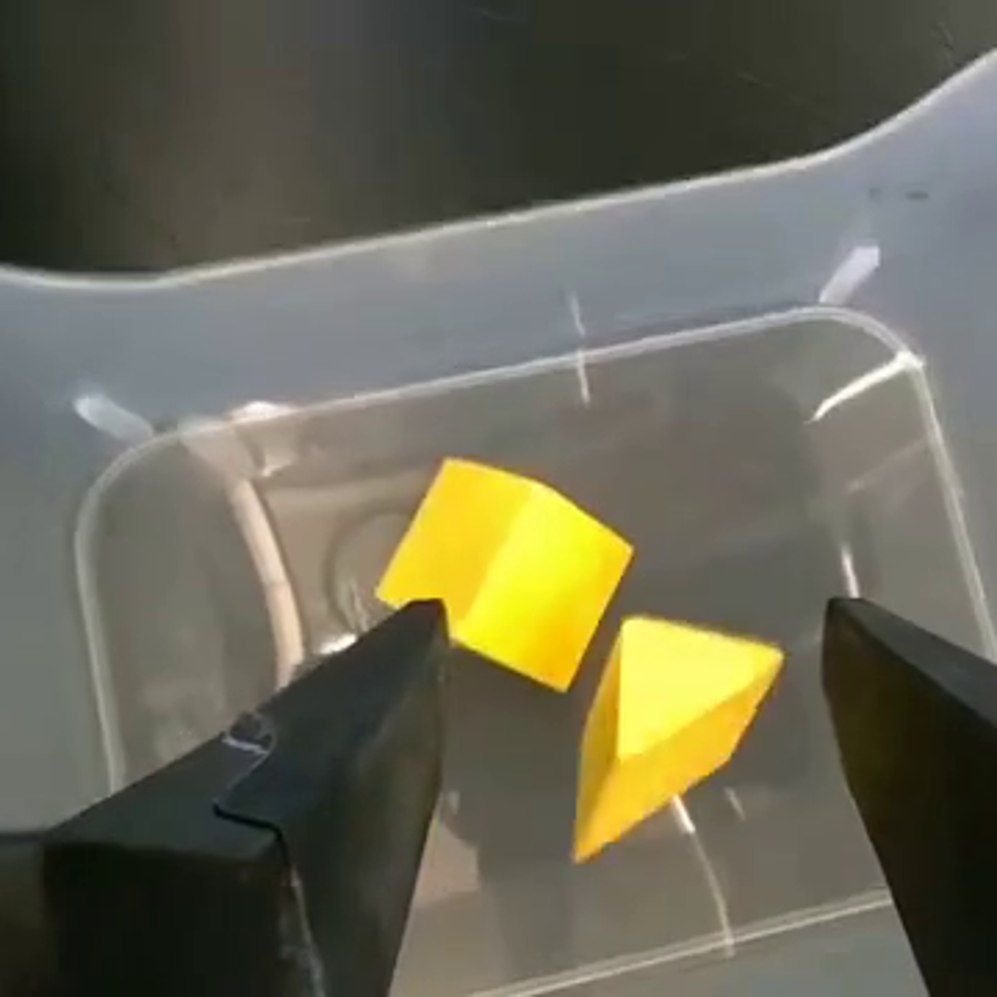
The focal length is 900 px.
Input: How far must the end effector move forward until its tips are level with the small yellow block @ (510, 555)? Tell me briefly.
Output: Something like 5.4 cm.
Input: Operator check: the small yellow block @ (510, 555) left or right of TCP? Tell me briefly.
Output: Left for the small yellow block @ (510, 555).
